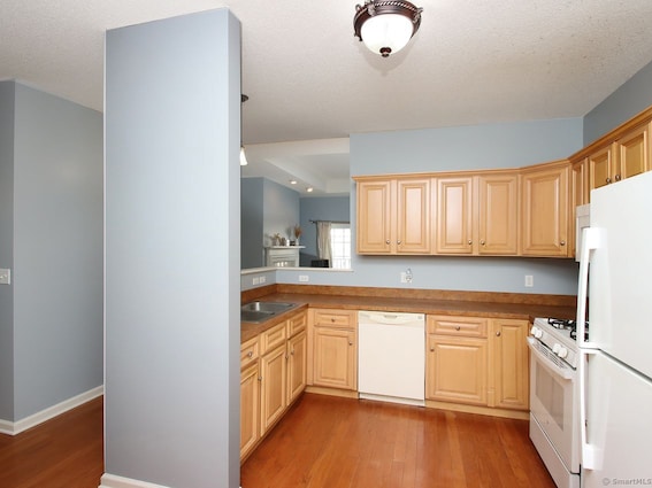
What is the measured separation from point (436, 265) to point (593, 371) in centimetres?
198

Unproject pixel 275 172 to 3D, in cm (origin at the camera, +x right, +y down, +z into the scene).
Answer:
(-82, -116, 560)

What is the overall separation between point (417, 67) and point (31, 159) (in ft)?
9.27

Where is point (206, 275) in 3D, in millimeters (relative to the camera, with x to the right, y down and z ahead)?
(-595, 154, 1717)

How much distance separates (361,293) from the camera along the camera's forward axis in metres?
3.58

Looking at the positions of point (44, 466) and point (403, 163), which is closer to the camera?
point (44, 466)

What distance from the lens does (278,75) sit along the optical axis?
2.34 meters

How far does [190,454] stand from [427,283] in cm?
246

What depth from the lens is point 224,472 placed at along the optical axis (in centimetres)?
170

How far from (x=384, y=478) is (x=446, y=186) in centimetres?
229

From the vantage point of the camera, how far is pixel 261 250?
245 inches

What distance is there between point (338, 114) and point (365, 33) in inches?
60.2

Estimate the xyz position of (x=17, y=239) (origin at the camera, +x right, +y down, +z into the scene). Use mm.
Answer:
(-2204, -34, 2486)

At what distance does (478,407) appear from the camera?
279cm

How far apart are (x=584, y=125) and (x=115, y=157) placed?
3.61 metres

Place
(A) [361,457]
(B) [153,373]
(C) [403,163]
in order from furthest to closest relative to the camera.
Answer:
(C) [403,163]
(A) [361,457]
(B) [153,373]

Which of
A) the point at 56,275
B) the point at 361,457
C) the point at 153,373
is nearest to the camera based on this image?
the point at 153,373

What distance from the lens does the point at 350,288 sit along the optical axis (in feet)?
11.9

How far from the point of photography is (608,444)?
131 cm

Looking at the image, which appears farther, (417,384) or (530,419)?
(417,384)

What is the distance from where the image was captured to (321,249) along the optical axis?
8096 mm

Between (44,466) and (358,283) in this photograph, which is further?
(358,283)

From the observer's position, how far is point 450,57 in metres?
2.07
